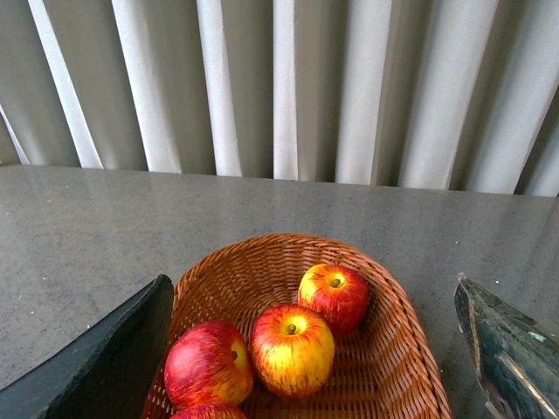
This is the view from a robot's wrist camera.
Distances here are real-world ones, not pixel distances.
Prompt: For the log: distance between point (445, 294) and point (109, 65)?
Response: 67.2 centimetres

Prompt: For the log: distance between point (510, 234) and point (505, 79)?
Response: 26.3 centimetres

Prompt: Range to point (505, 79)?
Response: 58.5 centimetres

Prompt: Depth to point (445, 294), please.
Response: 43.5 centimetres

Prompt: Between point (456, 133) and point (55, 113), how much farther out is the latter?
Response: 10.7 centimetres

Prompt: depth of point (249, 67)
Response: 60.8 centimetres

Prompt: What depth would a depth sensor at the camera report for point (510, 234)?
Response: 54.7 centimetres

